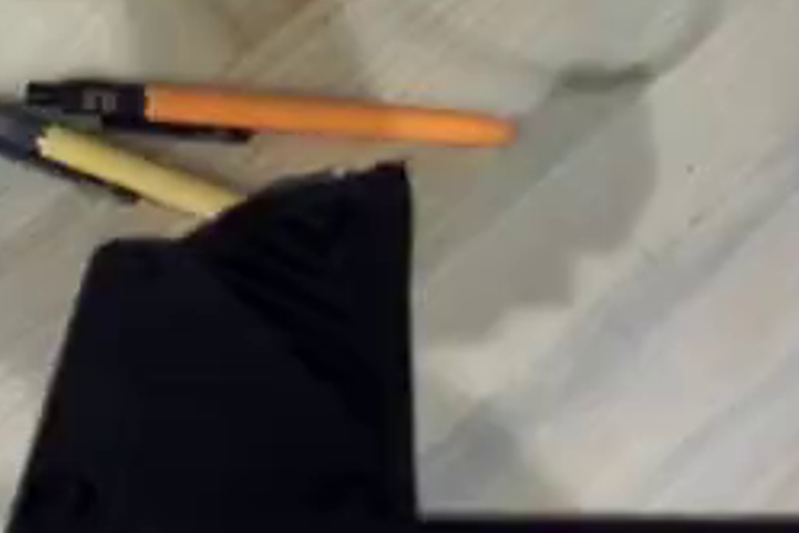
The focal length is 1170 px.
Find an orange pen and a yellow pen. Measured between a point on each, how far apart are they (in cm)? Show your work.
Orange pen: pixel (187, 110), depth ≈ 33.9 cm
Yellow pen: pixel (24, 133), depth ≈ 32.8 cm
Offset across the image ≈ 4.4 cm
Depth offset = 33.9 − 32.8 = 1.1 cm
Total distance = √(offset across the image² + depth offset²) = √(4.4² + 1.1²) = 4.5 cm
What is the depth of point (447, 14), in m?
0.37
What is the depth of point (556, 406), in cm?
38.7
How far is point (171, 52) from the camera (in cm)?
34.5
